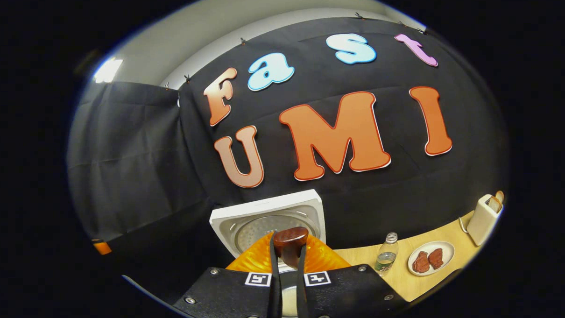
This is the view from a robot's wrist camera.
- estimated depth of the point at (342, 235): 20.0in
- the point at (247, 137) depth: 25.0in
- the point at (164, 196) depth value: 22.3in
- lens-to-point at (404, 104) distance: 14.2in
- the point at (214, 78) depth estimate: 28.1in
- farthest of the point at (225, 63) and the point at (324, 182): the point at (225, 63)
